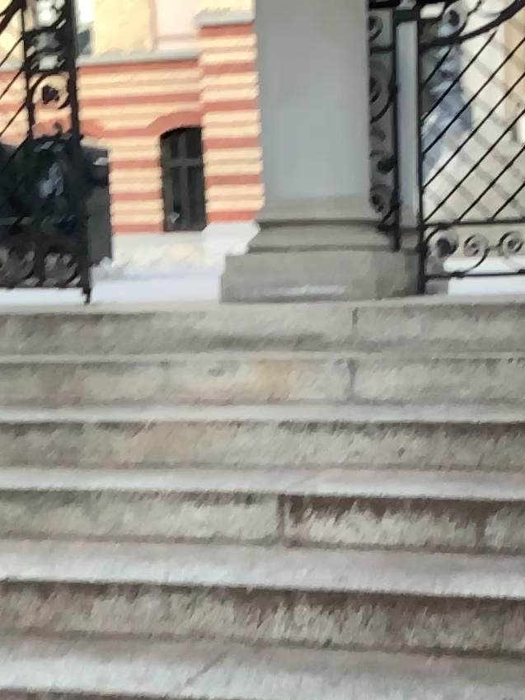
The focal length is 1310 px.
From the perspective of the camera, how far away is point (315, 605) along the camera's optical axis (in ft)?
9.24

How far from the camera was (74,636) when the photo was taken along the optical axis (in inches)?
110

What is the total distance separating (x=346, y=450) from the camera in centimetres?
339

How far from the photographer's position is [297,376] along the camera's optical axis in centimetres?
374

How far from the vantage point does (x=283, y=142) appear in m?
4.60

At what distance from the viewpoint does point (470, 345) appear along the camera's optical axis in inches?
147

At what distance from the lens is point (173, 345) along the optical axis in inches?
159

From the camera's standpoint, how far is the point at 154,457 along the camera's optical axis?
354 centimetres

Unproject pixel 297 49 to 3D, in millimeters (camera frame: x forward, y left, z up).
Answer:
(4576, -122, 1018)

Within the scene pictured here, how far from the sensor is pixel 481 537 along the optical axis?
2.97 m
